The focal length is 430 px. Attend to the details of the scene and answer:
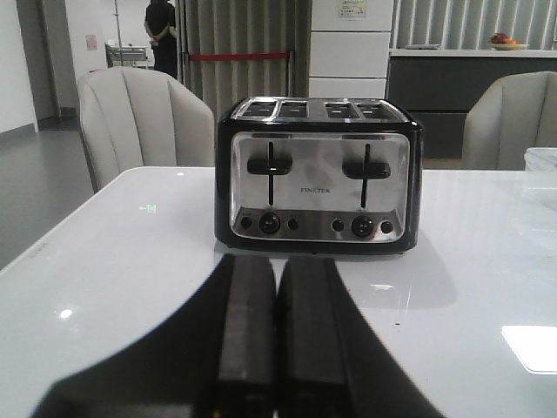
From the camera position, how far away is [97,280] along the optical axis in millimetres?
494

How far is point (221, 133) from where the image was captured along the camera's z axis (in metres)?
0.517

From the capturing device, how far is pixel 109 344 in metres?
0.391

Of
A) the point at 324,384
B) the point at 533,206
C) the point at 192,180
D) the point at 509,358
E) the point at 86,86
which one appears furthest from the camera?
the point at 86,86

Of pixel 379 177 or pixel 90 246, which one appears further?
pixel 90 246

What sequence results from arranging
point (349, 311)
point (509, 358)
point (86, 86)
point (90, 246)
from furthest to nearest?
point (86, 86)
point (90, 246)
point (509, 358)
point (349, 311)

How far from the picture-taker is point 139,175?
2.872 ft

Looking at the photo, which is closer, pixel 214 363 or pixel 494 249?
pixel 214 363

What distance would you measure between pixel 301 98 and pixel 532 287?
42.2 centimetres

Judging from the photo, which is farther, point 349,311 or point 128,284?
point 128,284

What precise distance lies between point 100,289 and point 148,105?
1.178 metres

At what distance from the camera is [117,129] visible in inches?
56.87

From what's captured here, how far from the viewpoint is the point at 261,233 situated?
53.8 centimetres

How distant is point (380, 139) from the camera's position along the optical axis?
1.641 ft

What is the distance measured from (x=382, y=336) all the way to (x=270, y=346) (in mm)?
356

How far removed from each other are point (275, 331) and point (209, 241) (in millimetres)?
515

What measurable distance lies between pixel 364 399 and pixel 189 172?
0.851 metres

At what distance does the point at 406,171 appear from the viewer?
51.0 cm

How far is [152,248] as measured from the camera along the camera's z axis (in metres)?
0.571

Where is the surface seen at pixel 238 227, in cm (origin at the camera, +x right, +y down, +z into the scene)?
(-5.2, 4.8, 54.1)

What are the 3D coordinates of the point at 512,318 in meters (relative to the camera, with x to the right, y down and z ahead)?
(0.235, 0.130, 0.435)

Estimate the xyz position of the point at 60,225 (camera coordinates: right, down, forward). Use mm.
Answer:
(-322, 54, 634)

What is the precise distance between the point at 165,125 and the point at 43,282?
1167mm
